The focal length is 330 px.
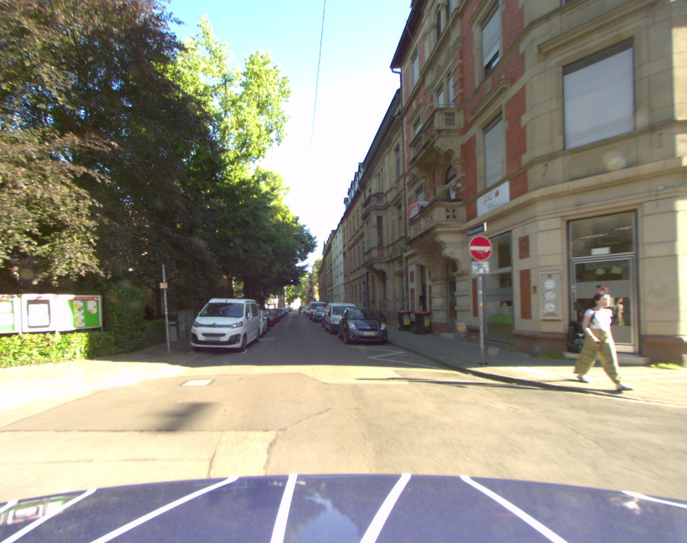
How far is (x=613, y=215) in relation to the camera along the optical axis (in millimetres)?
9019

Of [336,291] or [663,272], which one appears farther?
[336,291]

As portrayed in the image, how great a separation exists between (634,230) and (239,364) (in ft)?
33.5

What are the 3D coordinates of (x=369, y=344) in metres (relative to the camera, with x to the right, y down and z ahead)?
(1.01, 3.06, 14.11)

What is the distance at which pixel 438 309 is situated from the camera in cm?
1514

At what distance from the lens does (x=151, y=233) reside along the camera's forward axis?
38.4 ft

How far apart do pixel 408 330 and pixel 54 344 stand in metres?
15.1

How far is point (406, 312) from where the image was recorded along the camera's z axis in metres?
18.1

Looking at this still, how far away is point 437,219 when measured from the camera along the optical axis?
43.0 feet

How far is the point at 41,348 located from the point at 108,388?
3.58 meters

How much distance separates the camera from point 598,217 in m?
9.09

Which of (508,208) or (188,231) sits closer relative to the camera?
(508,208)

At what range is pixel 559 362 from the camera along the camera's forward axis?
28.8 ft

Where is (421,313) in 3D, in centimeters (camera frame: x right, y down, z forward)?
(339, 198, 1576)

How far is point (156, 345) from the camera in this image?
484 inches

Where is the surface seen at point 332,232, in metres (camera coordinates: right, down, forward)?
(-2.34, -6.37, 56.86)

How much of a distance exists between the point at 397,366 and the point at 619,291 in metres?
5.25

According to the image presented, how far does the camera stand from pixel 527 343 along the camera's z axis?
979cm

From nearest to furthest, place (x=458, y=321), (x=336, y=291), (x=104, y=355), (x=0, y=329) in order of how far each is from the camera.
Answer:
1. (x=0, y=329)
2. (x=104, y=355)
3. (x=458, y=321)
4. (x=336, y=291)

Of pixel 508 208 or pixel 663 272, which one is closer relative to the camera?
pixel 663 272

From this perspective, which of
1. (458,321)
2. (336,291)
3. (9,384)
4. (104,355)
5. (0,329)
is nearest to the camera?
(9,384)

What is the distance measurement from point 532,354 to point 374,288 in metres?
18.2

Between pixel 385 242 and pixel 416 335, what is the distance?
9099mm
